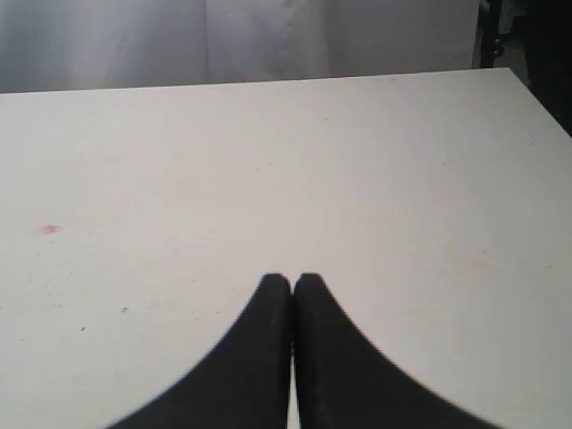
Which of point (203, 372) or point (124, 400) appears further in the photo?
point (124, 400)

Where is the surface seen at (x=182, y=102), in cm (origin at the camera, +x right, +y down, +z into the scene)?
(-12.3, -13.4, 63.1)

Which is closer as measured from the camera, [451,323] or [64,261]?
[451,323]

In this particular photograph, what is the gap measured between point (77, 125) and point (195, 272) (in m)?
0.30

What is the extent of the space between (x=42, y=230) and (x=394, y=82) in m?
0.42

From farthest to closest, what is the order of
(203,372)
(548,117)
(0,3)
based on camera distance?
(0,3)
(548,117)
(203,372)

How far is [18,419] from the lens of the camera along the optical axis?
12.05 inches

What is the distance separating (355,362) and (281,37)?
0.78m

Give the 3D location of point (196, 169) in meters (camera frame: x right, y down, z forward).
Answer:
(-0.085, -0.043, 0.509)

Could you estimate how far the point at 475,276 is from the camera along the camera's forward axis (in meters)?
0.38

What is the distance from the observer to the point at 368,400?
6.8cm

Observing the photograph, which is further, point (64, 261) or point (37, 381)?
point (64, 261)

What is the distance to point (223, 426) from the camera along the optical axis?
2.40 inches

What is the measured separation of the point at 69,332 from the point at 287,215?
18.5cm

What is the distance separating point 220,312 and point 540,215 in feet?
0.86

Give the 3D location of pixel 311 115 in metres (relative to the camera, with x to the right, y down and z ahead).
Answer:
(0.028, -0.110, 0.589)

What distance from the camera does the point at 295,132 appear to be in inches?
21.92

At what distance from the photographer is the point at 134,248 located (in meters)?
0.42

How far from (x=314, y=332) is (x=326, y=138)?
18.40 inches

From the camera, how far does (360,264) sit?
39.3cm

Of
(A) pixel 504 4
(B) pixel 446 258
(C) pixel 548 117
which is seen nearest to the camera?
(B) pixel 446 258

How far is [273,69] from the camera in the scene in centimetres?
83.4

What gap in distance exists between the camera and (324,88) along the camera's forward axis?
64.4cm
